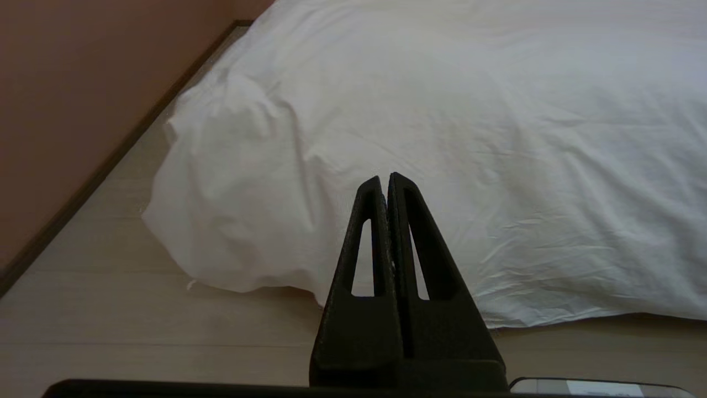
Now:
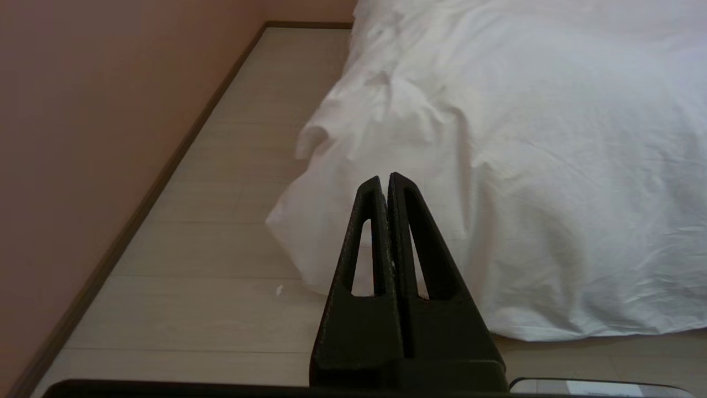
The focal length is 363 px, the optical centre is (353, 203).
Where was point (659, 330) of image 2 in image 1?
[526, 323]
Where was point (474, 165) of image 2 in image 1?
[306, 158]
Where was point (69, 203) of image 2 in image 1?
out of view
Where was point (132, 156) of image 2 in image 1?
[59, 154]
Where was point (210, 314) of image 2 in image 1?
[119, 308]
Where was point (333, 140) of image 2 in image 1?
[178, 136]
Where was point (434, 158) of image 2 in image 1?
[272, 153]
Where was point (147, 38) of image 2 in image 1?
[77, 38]
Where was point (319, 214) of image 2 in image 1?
[180, 208]
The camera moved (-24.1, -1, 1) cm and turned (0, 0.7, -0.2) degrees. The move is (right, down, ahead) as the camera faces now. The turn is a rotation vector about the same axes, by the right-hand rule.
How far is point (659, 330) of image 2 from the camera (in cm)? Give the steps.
Same point in image 1: (526, 323)
Lens distortion: small
Corrected for the turn = (526, 323) rotated by (0, -0.7, 0.2) degrees = (520, 323)
Shift in x = 520 − 659 = -139 px
Pixels from centre = 520 − 353 = 167 px
Depth = (focal length × move right − pixels from centre × move ahead) / shift = (363 × (-24.1) − 167 × 1) / (-139) = (-8748.3 − 167) / (-139) = -8915.3 / (-139) = 64.1 cm
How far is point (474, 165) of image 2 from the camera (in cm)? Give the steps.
Same point in image 1: (306, 158)
Lens distortion: small
Corrected for the turn = (306, 158) rotated by (0, -0.7, 0.2) degrees = (302, 158)
Shift in x = 302 − 474 = -172 px
Pixels from centre = 302 − 353 = -51 px
Depth = (focal length × move right − pixels from centre × move ahead) / shift = (363 × (-24.1) − (-51) × 1) / (-172) = (-8748.3 − (-51)) / (-172) = -8697.3 / (-172) = 50.6 cm
